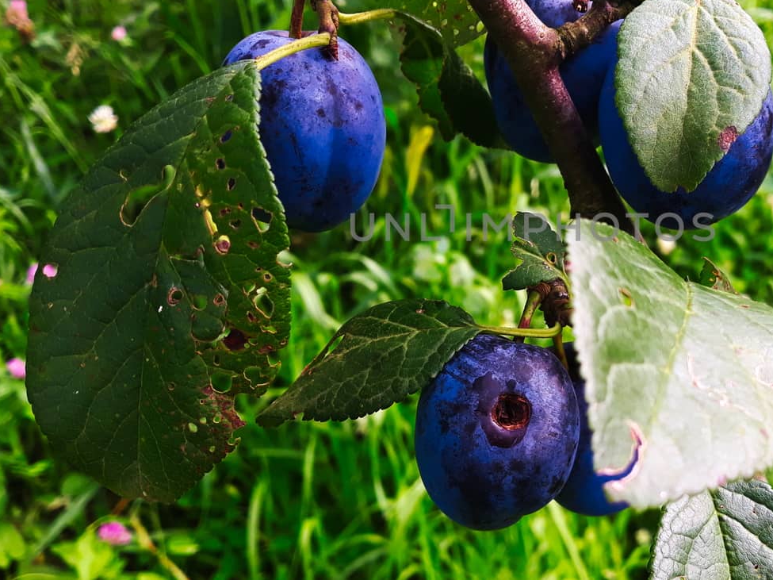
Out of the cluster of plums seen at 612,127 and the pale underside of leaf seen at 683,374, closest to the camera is the pale underside of leaf.
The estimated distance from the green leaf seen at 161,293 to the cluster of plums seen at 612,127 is 10 centimetres.
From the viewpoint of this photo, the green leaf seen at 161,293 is 22 centimetres away.
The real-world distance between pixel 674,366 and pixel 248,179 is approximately 9 centimetres.
